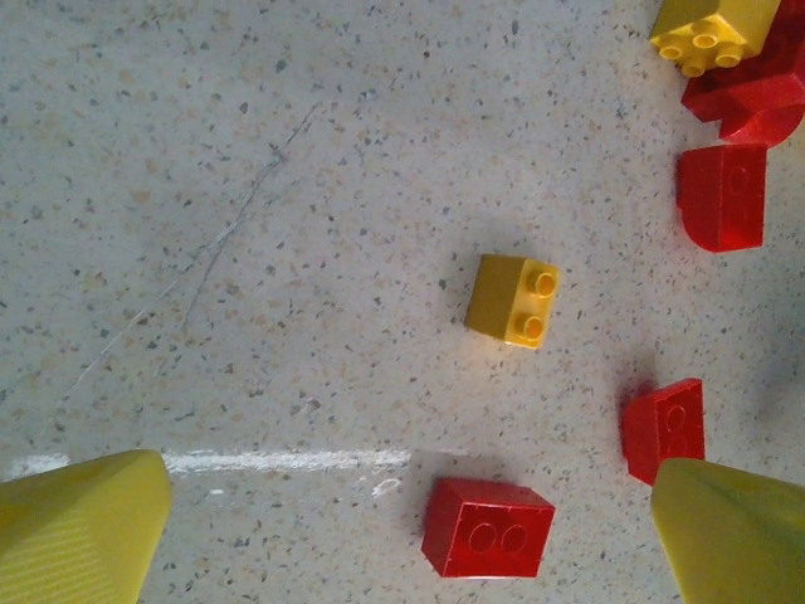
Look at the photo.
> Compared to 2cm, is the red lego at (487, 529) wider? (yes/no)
yes
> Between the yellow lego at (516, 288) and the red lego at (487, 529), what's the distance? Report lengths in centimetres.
Best guess: 9.7cm.
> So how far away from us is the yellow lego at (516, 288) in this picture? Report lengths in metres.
The yellow lego at (516, 288) sits about 0.177m away.
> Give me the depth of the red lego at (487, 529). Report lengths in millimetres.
Close to 194mm.
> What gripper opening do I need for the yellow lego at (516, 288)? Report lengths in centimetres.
I'd estimate 3.2cm.
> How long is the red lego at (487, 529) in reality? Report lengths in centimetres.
I make the red lego at (487, 529) about 5.2cm.
